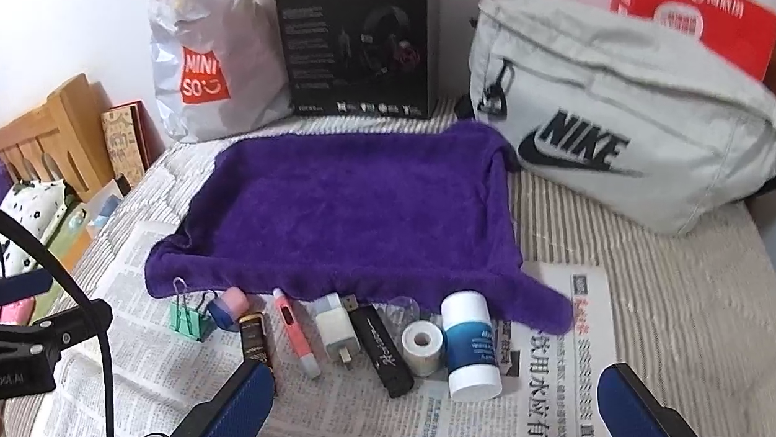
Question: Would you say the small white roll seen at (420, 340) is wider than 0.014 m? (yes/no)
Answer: yes

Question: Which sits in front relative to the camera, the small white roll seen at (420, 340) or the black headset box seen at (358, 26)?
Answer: the small white roll

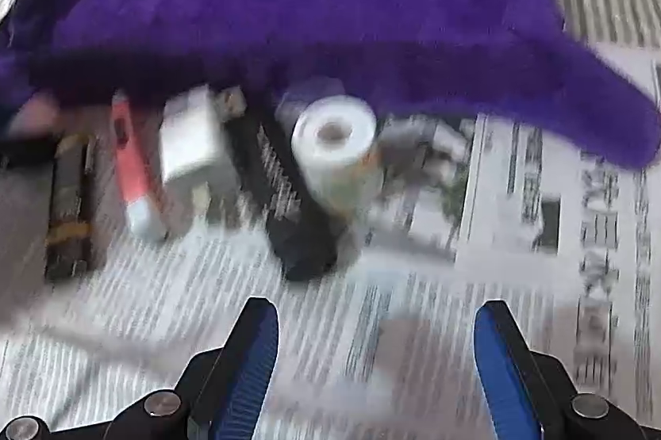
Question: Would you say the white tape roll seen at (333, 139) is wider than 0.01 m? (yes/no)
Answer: yes

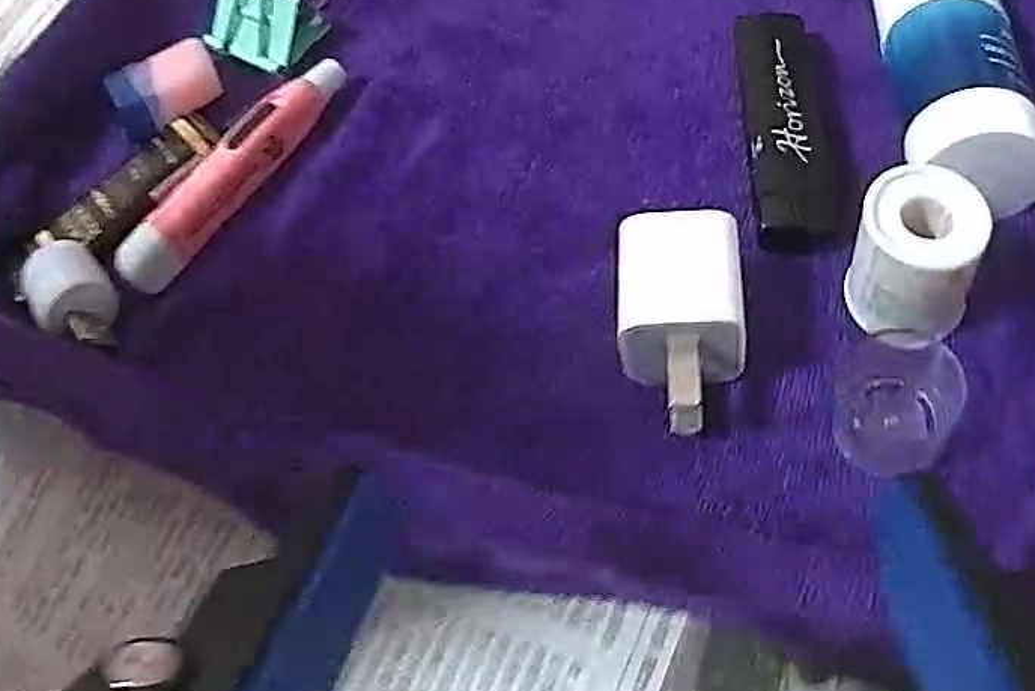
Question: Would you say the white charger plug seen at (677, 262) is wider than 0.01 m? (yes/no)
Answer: yes

